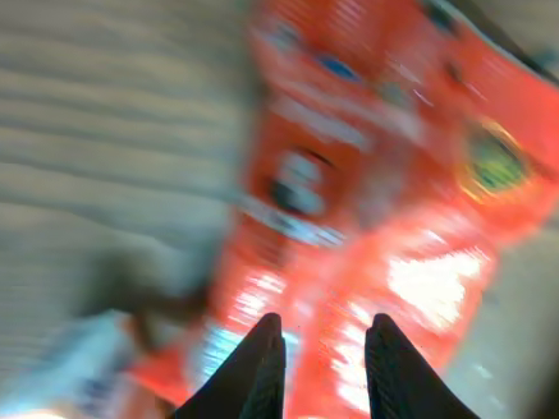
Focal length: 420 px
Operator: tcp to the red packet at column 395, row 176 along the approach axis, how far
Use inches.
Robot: ~2.1 inches
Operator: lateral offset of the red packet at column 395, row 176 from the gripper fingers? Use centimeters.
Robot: 2.5 centimeters to the right
